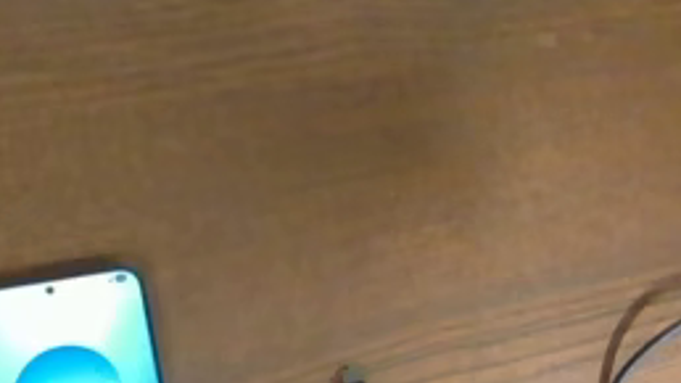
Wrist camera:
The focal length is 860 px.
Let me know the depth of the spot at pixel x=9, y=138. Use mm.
354 millimetres

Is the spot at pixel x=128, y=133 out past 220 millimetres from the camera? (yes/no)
yes

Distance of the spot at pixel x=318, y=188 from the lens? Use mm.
404 millimetres

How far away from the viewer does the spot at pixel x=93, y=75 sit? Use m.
0.376 metres

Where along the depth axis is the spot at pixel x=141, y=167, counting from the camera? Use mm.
373 millimetres

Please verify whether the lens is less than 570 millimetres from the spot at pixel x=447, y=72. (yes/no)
yes

